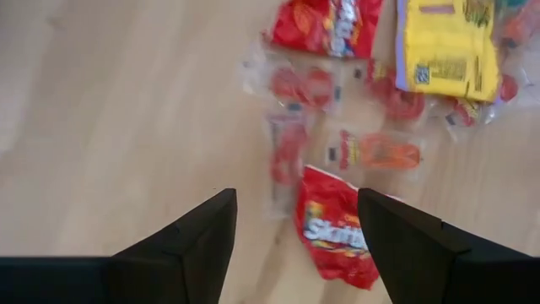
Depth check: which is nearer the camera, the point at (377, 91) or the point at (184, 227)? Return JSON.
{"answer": "point at (184, 227)"}

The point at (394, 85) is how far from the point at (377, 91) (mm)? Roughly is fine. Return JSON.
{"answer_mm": 13}

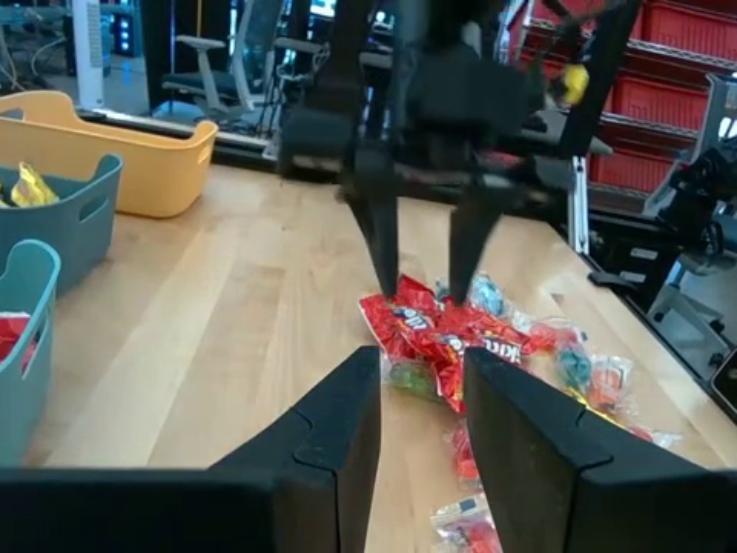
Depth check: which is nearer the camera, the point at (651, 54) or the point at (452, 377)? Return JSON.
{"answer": "point at (452, 377)"}

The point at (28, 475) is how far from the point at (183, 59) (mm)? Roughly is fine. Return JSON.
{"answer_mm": 3548}

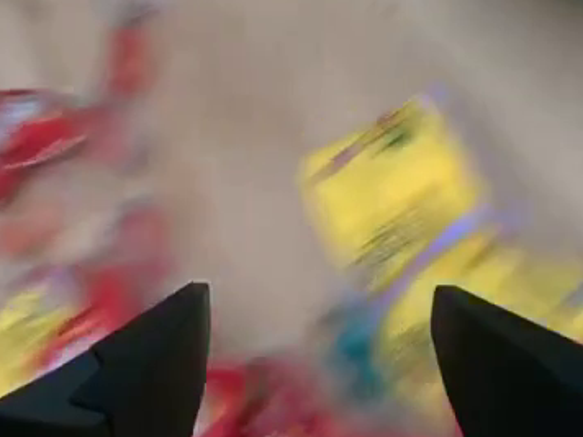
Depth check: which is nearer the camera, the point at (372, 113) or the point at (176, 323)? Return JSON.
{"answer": "point at (176, 323)"}

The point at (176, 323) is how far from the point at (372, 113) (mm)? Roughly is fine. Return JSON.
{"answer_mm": 207}

